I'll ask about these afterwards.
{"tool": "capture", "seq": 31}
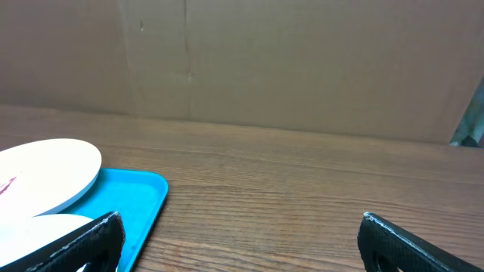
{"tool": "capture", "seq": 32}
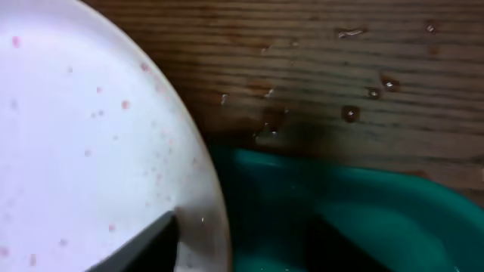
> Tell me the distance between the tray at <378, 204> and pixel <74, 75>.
~13.7 cm
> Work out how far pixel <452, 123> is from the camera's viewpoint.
~9.0 cm
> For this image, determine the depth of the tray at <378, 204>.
~9.1 cm
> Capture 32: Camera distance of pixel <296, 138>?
~10.2 cm
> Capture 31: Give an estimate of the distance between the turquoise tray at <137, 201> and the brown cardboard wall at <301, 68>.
~43.0 cm
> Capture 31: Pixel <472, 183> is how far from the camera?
~44.9 cm
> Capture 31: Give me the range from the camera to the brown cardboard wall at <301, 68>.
~55.5 cm
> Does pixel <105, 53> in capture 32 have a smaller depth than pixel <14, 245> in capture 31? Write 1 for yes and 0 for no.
1
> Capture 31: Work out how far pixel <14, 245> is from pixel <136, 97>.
~42.3 cm
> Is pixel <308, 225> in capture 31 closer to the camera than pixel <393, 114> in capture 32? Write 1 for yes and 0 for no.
0
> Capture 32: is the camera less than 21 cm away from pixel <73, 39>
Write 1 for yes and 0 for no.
1
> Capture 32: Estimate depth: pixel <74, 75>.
~10.8 cm
